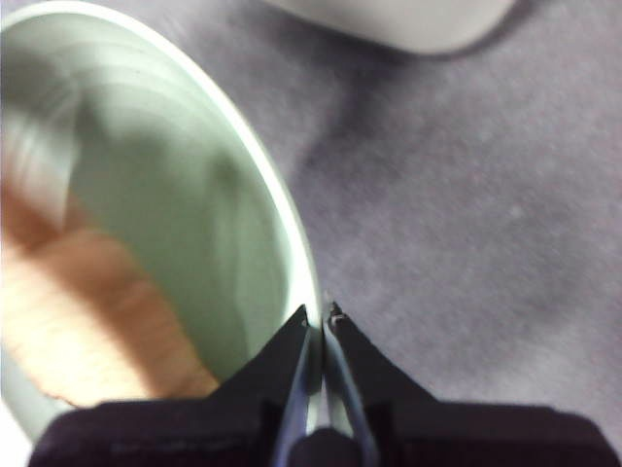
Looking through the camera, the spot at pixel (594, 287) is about 9.2 inches away.
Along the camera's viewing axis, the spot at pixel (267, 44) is 14.8 inches out.
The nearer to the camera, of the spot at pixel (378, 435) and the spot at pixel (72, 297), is the spot at pixel (378, 435).
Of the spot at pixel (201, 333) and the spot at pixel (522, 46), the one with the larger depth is the spot at pixel (522, 46).
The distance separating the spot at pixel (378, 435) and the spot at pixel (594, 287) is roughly 8.5 inches.
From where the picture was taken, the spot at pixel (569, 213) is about 9.7 inches away.
